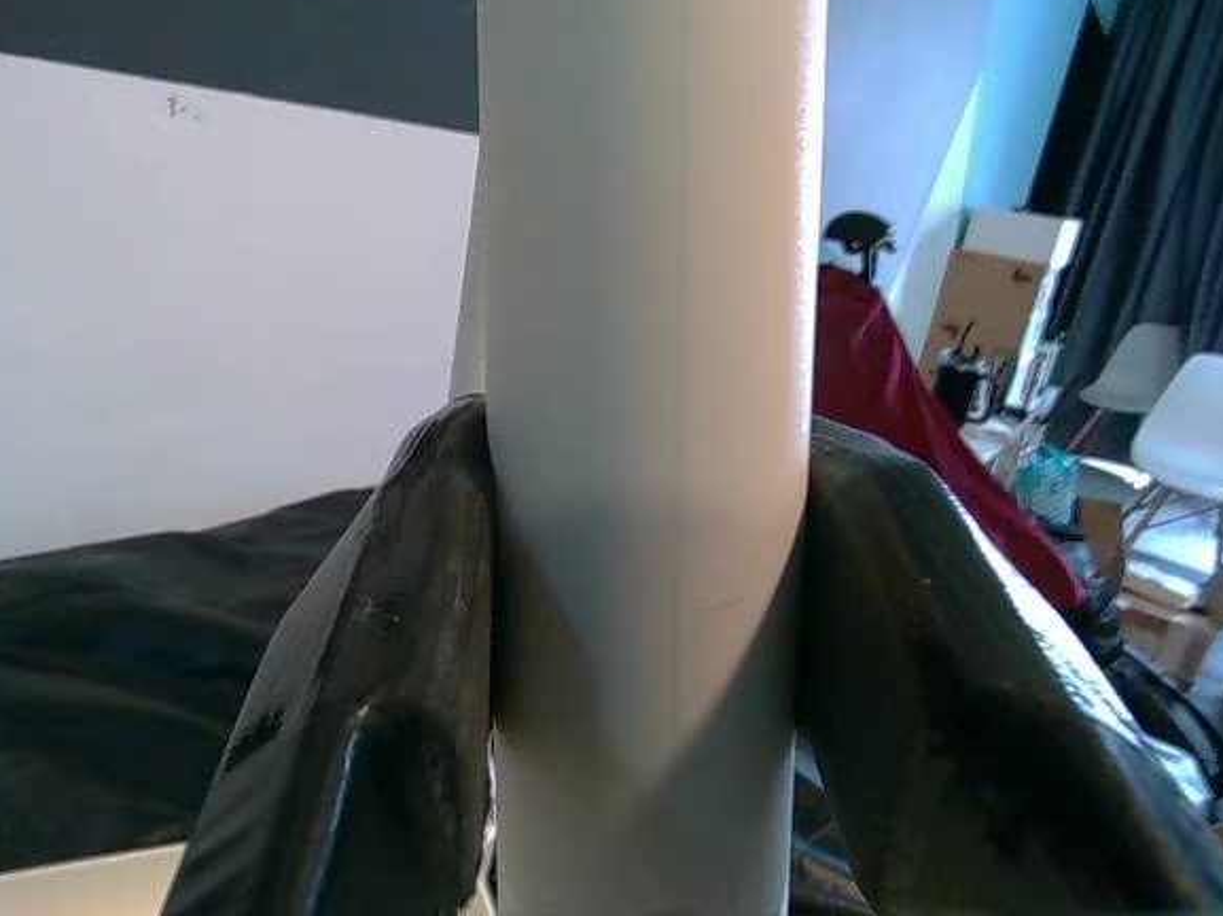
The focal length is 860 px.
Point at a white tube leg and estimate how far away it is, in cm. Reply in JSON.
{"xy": [653, 26], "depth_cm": 6.6}
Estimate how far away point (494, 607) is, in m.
0.079
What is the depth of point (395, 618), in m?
0.061
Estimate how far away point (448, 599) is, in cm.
6.3
